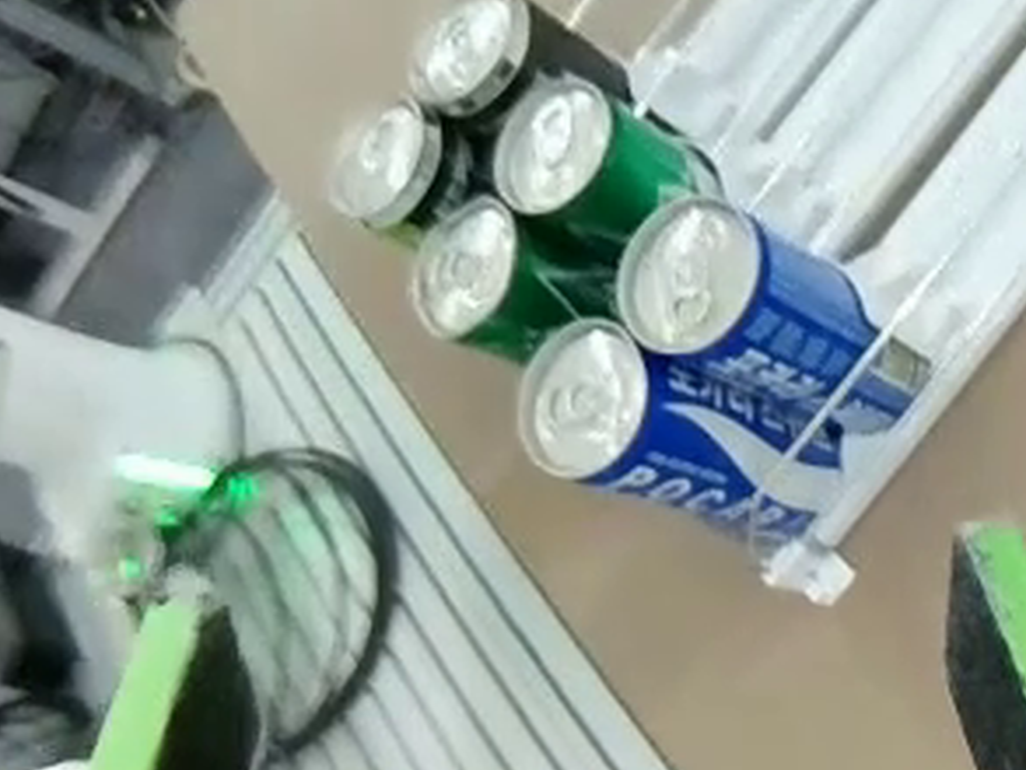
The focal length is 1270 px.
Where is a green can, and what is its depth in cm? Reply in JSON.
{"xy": [583, 162], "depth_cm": 43.2}
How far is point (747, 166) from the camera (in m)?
0.56
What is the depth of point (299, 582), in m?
0.86
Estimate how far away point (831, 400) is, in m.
0.42
